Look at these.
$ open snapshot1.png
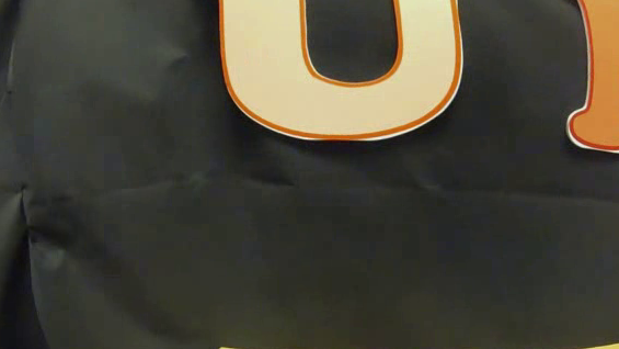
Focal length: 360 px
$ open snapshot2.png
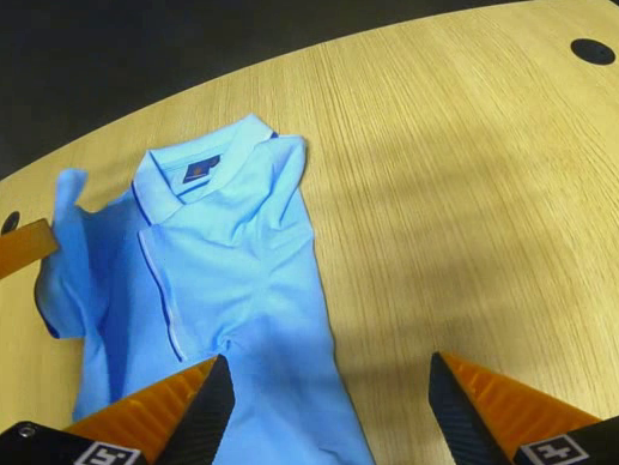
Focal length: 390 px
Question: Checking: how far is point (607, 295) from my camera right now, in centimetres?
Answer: 19.2 cm

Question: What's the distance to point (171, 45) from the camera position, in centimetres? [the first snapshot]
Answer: 46.6 cm

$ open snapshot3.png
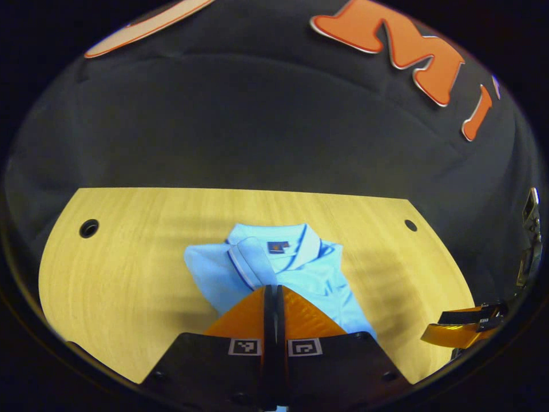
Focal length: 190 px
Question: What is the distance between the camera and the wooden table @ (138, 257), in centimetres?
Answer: 23.8 cm

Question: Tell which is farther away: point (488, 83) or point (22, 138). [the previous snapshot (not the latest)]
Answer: point (22, 138)

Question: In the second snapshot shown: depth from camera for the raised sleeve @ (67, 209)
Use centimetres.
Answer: 26.8 cm

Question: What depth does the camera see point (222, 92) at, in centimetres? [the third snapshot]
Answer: 22.3 cm

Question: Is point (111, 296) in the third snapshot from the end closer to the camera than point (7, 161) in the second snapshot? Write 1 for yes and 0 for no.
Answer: 1

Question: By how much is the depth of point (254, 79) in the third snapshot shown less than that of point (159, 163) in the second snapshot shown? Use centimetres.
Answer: 18.2 cm

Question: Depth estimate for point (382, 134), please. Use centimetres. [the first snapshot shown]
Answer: 42.2 cm

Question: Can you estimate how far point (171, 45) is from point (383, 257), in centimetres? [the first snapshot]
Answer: 46.2 cm

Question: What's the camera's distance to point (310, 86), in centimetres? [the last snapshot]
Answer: 23.0 cm

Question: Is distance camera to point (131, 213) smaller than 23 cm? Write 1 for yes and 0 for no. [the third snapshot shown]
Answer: 0

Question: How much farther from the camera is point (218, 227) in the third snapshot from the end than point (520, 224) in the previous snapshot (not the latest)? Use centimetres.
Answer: 25.4 cm

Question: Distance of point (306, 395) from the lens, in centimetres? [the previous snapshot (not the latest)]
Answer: 22.7 cm

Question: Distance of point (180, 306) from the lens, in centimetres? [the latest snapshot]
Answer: 20.5 cm

